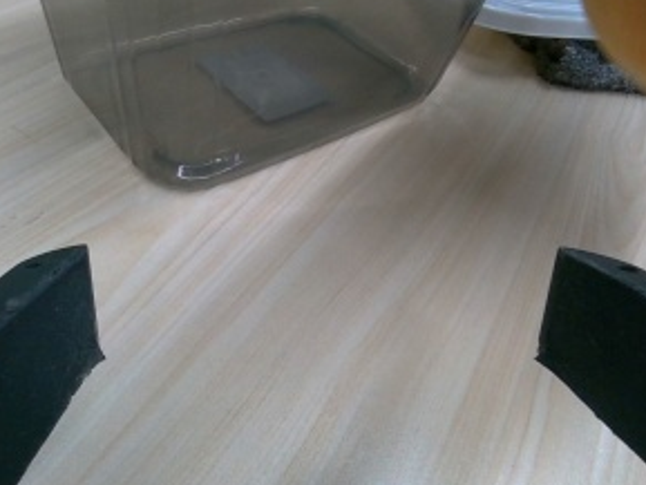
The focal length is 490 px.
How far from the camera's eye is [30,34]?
10.60 inches

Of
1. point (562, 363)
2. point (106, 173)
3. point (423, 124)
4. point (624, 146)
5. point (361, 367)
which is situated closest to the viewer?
point (562, 363)

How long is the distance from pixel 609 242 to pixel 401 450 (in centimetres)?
16.1

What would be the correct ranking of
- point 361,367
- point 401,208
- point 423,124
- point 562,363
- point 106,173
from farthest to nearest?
point 423,124 > point 401,208 > point 106,173 > point 361,367 > point 562,363

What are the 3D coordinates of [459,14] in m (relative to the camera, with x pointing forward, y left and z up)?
(0.253, -0.069, 0.117)

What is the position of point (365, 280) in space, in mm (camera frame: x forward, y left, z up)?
(205, -17, -16)

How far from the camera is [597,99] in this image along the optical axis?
350mm

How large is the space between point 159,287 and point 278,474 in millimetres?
80

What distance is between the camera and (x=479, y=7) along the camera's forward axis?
0.26 m

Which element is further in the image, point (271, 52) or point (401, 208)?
point (401, 208)

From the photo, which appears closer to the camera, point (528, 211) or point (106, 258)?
point (106, 258)

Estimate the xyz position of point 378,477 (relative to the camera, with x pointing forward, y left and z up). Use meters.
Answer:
(0.155, -0.017, -0.073)

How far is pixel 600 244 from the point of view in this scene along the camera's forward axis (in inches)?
9.80

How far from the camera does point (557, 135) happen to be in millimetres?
308

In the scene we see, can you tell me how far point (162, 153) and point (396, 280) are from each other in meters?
0.11

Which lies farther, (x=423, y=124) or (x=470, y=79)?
(x=470, y=79)

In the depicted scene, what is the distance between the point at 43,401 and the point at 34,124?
0.20 m

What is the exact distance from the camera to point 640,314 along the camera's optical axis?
0.08 m

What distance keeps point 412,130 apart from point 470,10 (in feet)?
0.22

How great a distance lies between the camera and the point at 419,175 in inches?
10.07

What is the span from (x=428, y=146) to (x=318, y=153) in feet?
0.21

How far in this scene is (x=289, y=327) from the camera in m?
0.18

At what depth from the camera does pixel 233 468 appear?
0.482 feet
